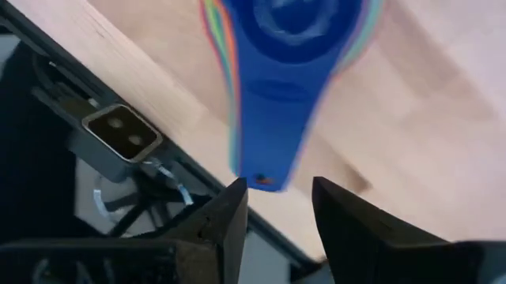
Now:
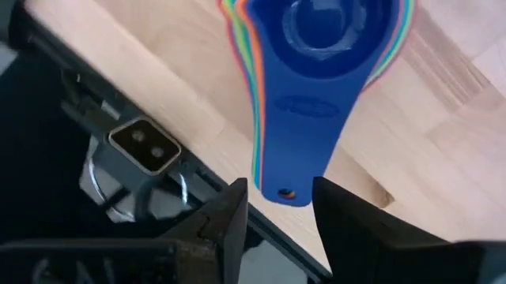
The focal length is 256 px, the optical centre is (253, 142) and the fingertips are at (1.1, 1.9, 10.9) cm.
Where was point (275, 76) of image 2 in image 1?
[248, 60]
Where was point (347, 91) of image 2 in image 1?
[317, 76]
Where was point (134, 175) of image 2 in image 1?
[112, 163]
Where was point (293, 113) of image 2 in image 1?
[266, 97]
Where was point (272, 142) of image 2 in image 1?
[247, 126]
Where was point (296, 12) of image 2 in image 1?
out of view
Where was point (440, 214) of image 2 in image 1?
[415, 201]
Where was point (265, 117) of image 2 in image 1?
[240, 100]
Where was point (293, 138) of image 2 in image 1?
[265, 123]
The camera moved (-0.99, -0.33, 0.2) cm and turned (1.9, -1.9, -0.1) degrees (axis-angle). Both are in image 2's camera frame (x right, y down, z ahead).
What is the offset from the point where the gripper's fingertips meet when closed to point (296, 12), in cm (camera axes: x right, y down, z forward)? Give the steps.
Same point in image 1: out of view, so can't triangulate
Depth ≈ 10.7 cm
Right of the camera = (x - centre x) · depth / focal length = (296 - 253) · 10.7 / 256 = 1.8 cm
Down from the camera = (y - centre y) · depth / focal length = (12 - 142) · 10.7 / 256 = -5.4 cm
From the fingertips = (right, down, depth) - fingertips = (1.8, -5.4, 10.7) - (1.1, 1.9, 10.9) = (0.7, -7.3, -0.2) cm
Between the fingers? no
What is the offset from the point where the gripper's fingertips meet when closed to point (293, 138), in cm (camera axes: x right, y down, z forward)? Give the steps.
Same point in image 1: (265, 123)
Lens distortion: small
Corrected for the turn = (265, 123) rotated by (-1.9, 1.9, 0.1) degrees = (274, 132)
Shift in x = 274 - 293 = -19 px
Pixels from centre = 274 - 253 = 21 px
Depth = (focal length · move right - pixels from centre · move ahead) / shift = (256 · (-0.99) - 21 · 0.2) / (-19) = (-253.44 - 4.2) / (-19) = -257.64 / (-19) = 13.6 cm
Right of the camera = (x - centre x) · depth / focal length = (293 - 253) · 13.6 / 256 = 2.1 cm
Down from the camera = (y - centre y) · depth / focal length = (138 - 142) · 13.6 / 256 = -0.2 cm
From the fingertips = (right, down, depth) - fingertips = (2.1, -0.2, 13.6) - (1.1, 1.9, 10.9) = (1.0, -2.1, 2.7) cm
Between the fingers? no
